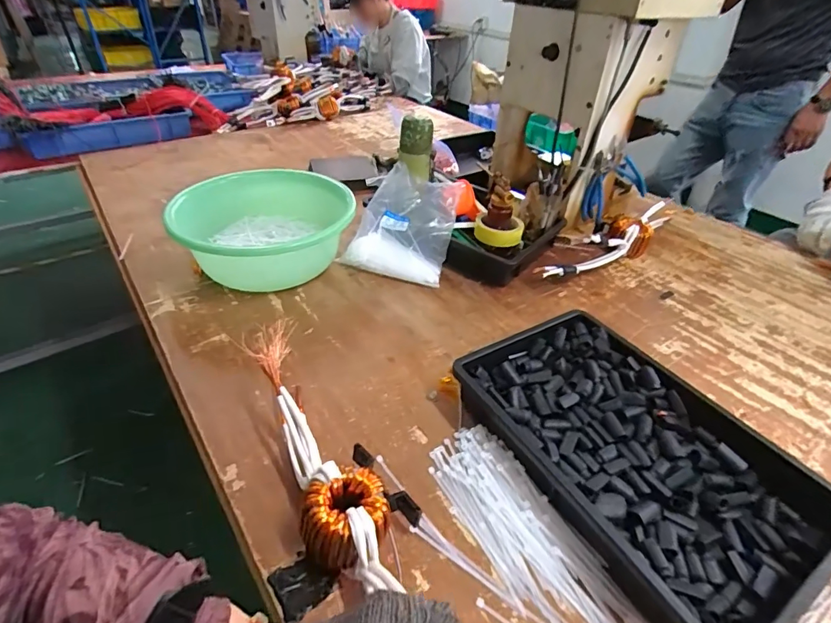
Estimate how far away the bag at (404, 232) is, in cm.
89.3
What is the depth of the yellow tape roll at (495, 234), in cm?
93.7
